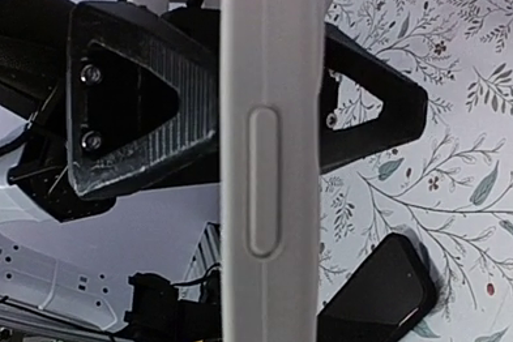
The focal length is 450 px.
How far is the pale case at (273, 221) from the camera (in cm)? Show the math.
Physical span ≈ 1.2 cm
Opposite edges: (222, 221), (317, 221)
Apparent span = 317 − 222 = 95 px
Depth = focal length × physical span / apparent span = 450 × 1.2 / 95 = 5.7 cm
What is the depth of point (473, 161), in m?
0.299
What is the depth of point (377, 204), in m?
0.387
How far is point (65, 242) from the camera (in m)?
0.707
